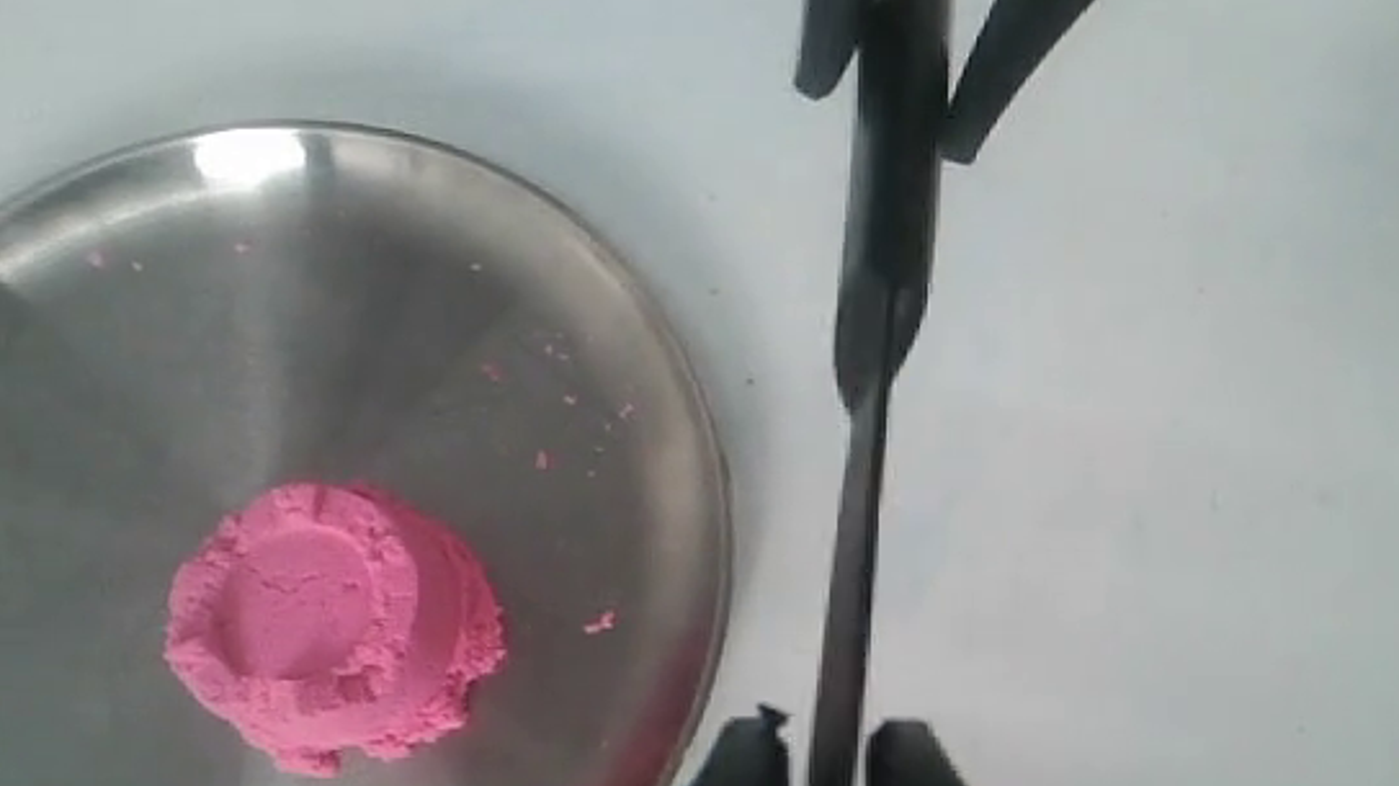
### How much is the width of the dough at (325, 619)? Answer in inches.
3.2

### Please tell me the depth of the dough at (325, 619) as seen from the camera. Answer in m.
0.322

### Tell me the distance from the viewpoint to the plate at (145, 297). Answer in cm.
38.3

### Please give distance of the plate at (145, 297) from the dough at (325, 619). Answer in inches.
5.2

